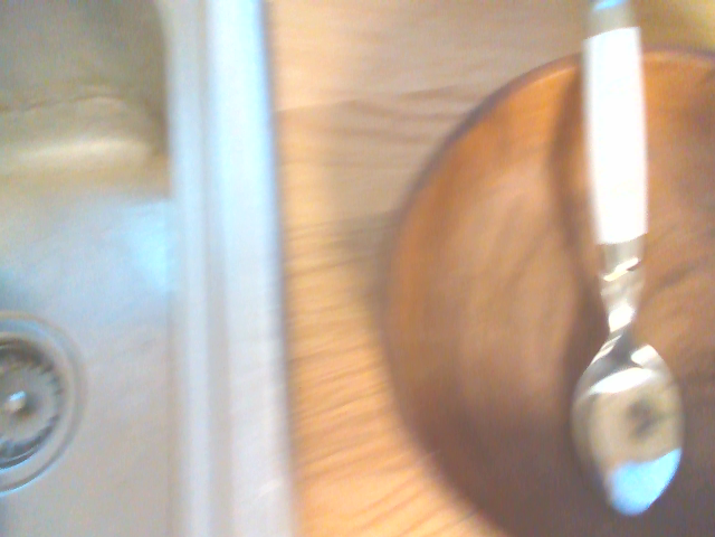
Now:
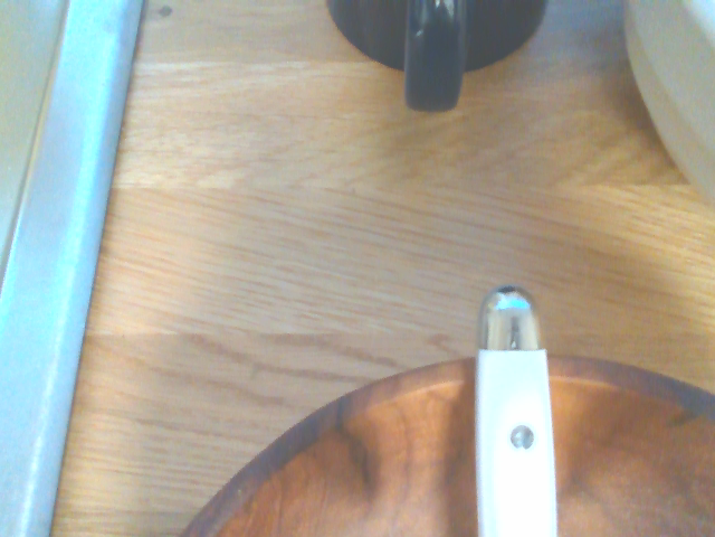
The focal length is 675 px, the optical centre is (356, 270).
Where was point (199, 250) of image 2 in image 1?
[339, 40]
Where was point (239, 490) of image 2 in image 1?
[437, 154]
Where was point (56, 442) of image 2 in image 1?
[274, 182]
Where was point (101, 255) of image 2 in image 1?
[267, 54]
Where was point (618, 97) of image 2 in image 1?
out of view
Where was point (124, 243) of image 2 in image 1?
[282, 43]
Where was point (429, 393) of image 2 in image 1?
[547, 82]
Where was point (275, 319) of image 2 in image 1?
[406, 82]
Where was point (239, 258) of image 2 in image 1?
[370, 42]
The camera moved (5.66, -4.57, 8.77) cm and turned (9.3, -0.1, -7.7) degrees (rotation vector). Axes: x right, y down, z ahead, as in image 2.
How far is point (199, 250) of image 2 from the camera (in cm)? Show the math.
In image 1: (339, 40)
Lens distortion: small
With the camera's turn undone = (339, 40) rotated by (-9.3, 0.1, 7.7) degrees = (363, 156)
Disparity in x = 363 - 199 = 164 px
Pixels from centre = 363 - 356 = 7 px
Depth = (focal length × move right - pixels from centre × move ahead) / disparity = (675 × 5.66 - 7 × 8.77) / 164 = (3820.5 - 61.39) / 164 = 3759.11 / 164 = 22.9 cm
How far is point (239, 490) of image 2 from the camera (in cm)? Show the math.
In image 1: (437, 154)
Lens distortion: small
With the camera's turn undone = (437, 154) rotated by (-9.3, 0.1, 7.7) degrees = (444, 276)
Disparity in y = 276 - 490 = -214 px
Pixels from centre = 276 - 270 = 6 px
Depth = (focal length × move down - pixels from centre × move ahead) / disparity = (675 × (-4.57) - 6 × 8.77) / (-214) = (-3084.75 - 52.62) / (-214) = -3137.37 / (-214) = 14.7 cm
